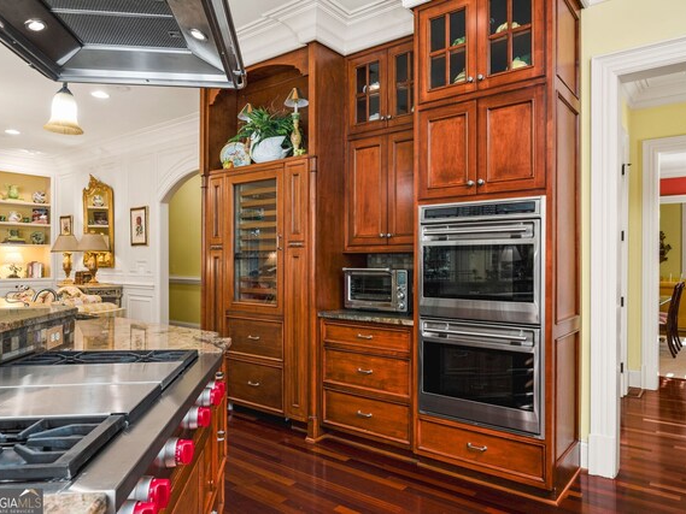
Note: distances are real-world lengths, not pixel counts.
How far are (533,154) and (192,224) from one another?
6043 mm

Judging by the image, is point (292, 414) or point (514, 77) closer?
point (514, 77)

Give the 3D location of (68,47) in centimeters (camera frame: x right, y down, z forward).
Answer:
(-79, -61, 143)

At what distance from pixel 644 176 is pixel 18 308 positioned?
4990 millimetres

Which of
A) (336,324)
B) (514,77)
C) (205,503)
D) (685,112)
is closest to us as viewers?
(205,503)

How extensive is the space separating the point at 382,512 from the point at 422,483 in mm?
392

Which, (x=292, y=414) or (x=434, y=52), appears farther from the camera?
(x=292, y=414)

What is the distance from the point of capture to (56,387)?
4.01 ft

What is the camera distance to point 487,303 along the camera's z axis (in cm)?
259

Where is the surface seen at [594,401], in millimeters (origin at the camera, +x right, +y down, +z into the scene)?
(1468, 842, 2815)

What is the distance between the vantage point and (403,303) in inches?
123

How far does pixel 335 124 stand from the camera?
350cm

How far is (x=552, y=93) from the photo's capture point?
245 centimetres

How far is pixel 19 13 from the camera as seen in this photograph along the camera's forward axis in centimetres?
121

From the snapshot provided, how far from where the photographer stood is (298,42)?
3426 millimetres

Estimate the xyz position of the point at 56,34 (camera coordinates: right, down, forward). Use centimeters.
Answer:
(-78, -61, 134)

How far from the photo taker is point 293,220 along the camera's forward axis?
343 cm

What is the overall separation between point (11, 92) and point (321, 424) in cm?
434

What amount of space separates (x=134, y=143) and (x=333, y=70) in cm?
400

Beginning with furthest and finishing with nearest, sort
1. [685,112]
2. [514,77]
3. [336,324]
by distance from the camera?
[685,112], [336,324], [514,77]

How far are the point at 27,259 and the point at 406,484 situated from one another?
726 centimetres

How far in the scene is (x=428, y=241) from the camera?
282 cm

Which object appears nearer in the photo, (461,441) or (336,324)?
(461,441)
